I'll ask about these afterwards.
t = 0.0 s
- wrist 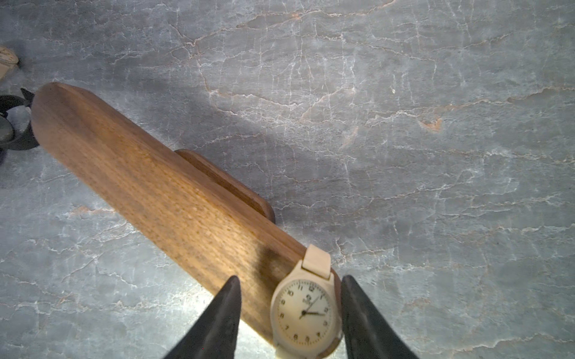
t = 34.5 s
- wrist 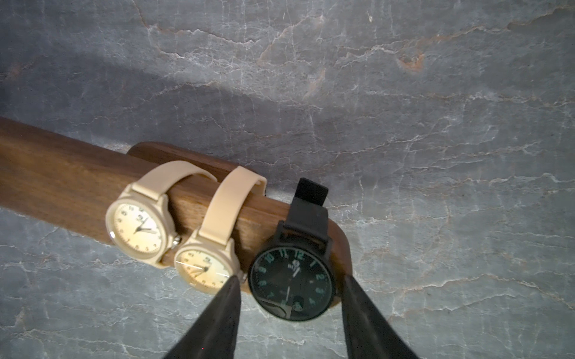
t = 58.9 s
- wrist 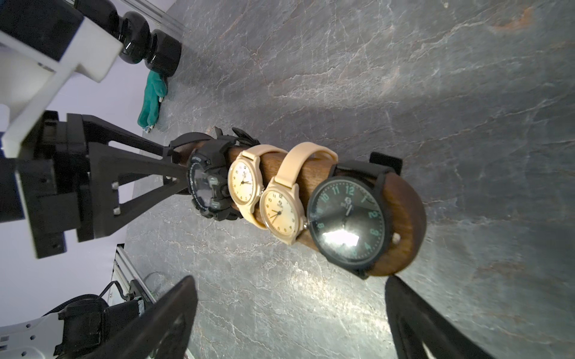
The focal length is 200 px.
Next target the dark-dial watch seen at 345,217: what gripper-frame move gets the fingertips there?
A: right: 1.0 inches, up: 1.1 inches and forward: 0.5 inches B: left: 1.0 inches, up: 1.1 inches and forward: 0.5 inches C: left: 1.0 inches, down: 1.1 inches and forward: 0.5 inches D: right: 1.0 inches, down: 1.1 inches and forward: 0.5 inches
A
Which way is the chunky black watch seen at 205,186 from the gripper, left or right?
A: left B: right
A
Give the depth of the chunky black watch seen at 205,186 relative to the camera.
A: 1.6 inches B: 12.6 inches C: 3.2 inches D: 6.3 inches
D
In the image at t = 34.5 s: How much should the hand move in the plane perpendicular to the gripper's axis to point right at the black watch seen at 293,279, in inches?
right: 0.1 inches and up: 0.3 inches
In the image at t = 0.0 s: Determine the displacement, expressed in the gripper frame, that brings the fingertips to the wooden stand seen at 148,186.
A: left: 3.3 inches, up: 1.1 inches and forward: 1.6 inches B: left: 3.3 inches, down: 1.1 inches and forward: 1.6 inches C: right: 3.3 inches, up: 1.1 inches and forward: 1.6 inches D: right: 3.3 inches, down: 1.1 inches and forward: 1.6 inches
A
